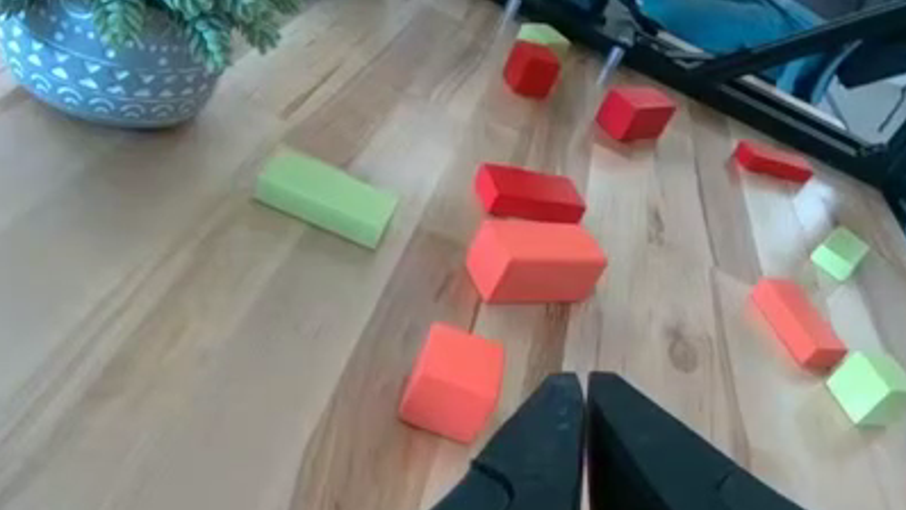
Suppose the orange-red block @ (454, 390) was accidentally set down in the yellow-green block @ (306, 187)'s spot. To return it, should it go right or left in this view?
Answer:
Right.
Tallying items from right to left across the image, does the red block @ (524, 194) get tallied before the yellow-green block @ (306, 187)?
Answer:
Yes.
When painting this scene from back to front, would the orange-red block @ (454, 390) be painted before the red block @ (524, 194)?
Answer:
No.
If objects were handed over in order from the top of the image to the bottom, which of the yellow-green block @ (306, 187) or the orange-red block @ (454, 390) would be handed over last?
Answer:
The orange-red block.
